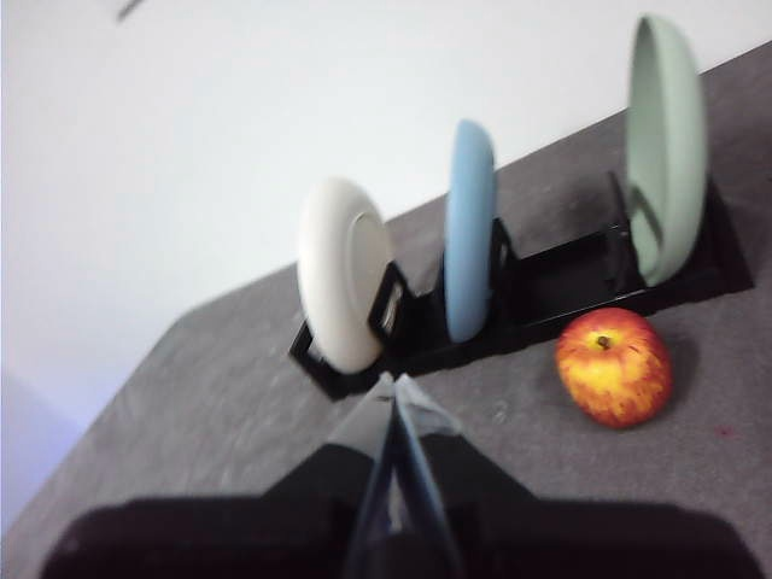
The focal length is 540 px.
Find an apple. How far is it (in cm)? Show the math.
Location: (612, 361)
Endpoints: (588, 313), (642, 421)
Apparent size = √((642 - 588)² + (421 - 313)²) = 121 px
Actual size ≈ 7.6 cm
Distance from the camera = focal length × actual size / apparent size = 540 × 7.6 / 121 = 33.9 cm
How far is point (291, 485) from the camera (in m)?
0.082
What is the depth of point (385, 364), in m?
0.541
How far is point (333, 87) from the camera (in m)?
0.786
